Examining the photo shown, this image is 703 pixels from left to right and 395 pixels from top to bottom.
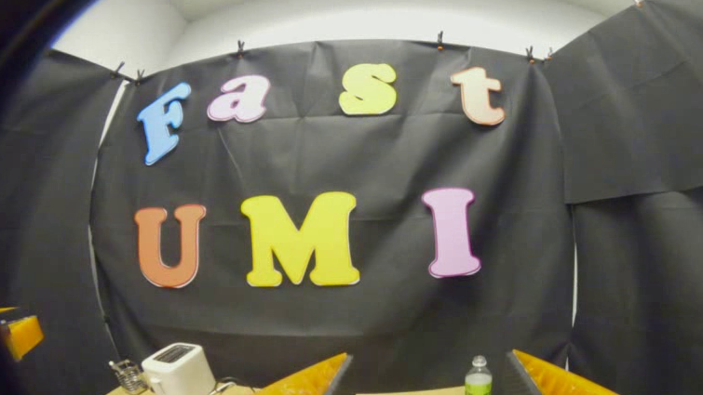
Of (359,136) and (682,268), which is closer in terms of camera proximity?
(682,268)

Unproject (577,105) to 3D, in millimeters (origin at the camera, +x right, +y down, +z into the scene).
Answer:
(787, -434, 834)

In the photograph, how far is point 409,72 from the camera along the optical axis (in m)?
1.08

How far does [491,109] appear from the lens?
1.03 m

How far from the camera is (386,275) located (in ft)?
3.05

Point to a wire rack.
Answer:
[129,376]

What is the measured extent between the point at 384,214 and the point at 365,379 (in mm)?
636

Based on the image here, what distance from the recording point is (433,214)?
3.178ft

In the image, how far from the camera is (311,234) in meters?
0.97

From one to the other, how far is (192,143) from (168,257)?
471 mm

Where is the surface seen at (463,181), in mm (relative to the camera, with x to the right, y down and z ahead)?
(379, -69, 987)

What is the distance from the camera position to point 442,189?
0.98m

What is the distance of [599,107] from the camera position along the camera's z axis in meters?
0.72

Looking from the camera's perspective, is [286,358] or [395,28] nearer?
[286,358]

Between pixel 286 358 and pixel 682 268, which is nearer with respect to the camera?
pixel 682 268

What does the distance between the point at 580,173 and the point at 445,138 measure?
20.22 inches

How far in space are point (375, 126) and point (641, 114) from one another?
872mm

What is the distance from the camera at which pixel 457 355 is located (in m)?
0.86

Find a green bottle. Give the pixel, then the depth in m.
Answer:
[478, 390], 0.474 m
